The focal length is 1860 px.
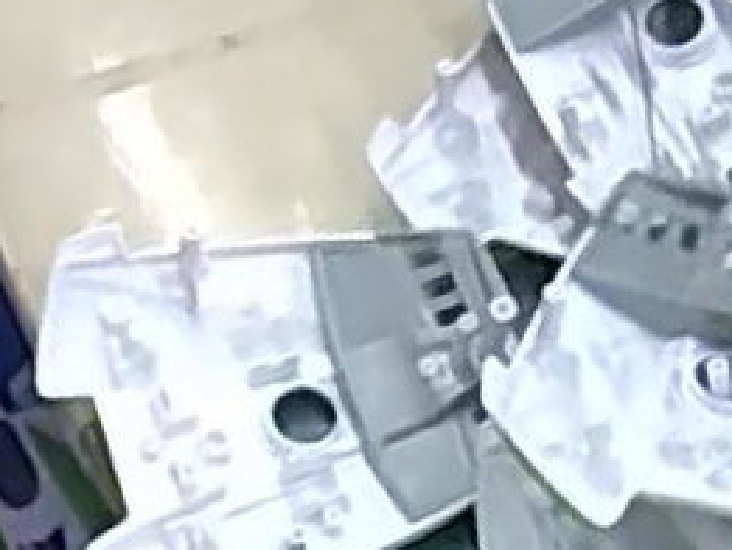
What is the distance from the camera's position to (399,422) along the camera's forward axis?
45.3 cm

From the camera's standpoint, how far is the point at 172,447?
1.459 ft

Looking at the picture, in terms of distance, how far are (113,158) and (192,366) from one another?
90mm

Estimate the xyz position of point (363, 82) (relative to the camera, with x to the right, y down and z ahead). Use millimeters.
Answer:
(-1, -54, 530)

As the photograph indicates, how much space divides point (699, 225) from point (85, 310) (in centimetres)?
15.0

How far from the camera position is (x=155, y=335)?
458mm

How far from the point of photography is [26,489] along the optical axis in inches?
33.77

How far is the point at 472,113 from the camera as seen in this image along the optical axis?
0.50 meters

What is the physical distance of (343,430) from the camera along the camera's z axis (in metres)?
0.45

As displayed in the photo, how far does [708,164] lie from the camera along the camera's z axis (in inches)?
18.33

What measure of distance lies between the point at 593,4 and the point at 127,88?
0.13 meters

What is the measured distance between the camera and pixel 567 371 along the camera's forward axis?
0.40m

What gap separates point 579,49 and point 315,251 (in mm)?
90

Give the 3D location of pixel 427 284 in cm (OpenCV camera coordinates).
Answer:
(1.5, 0.2, 46.3)

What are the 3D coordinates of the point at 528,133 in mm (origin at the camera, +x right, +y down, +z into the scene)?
(44, -39, 507)

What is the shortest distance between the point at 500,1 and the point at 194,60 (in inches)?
3.66

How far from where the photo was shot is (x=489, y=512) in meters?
0.43

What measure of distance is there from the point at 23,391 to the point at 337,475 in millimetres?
463
